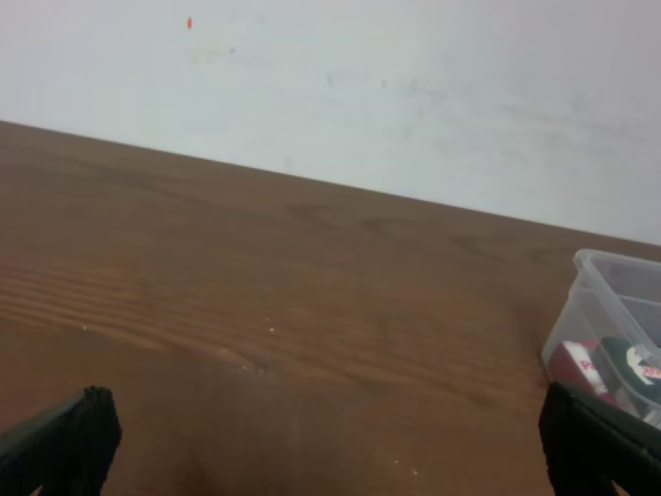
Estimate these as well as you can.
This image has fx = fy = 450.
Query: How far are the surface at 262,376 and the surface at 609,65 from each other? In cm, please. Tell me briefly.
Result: That's roughly 53.4cm.
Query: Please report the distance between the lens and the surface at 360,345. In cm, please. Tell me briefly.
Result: About 35.8cm from the camera.
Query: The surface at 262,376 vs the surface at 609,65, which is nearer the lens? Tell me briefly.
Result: It looks like the surface at 262,376 is nearer.
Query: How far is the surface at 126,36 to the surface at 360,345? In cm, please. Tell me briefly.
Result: About 46.8cm.
